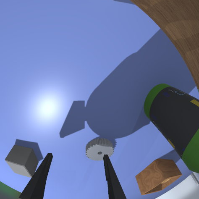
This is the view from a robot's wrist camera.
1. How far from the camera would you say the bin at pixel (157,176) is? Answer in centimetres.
That's 15.9 cm.
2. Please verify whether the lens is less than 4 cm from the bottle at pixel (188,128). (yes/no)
No.
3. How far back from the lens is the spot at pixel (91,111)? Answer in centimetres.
The depth is 12.4 cm.
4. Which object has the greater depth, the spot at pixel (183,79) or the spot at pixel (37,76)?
Farther: the spot at pixel (183,79)
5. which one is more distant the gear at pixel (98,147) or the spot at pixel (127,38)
My answer is the gear at pixel (98,147).
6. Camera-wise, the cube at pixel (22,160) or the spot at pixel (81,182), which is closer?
Should be the cube at pixel (22,160).
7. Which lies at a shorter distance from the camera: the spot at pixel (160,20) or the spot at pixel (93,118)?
The spot at pixel (93,118) is closer to the camera.
